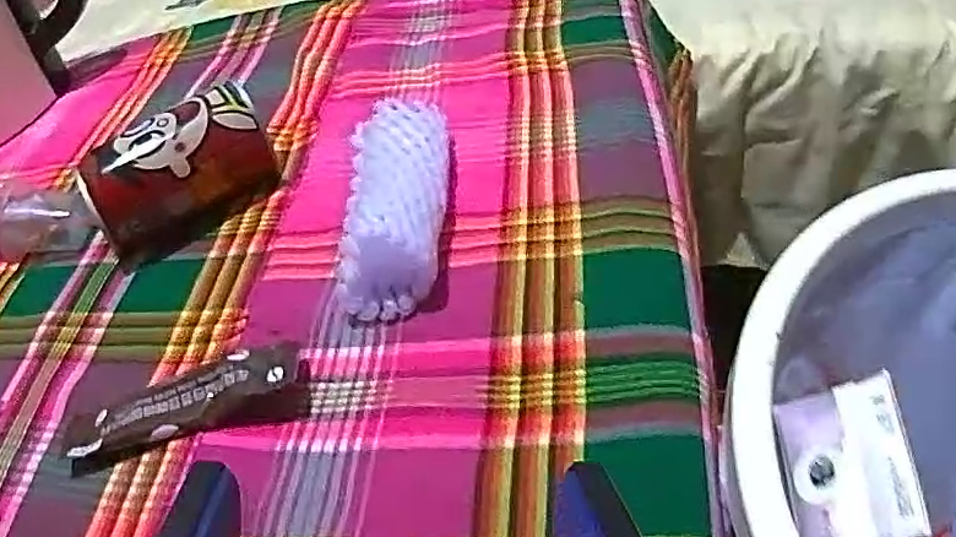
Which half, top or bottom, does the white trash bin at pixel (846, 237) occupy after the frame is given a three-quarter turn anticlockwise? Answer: Bottom.
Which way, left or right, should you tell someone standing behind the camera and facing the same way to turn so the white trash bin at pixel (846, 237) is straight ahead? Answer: Right.
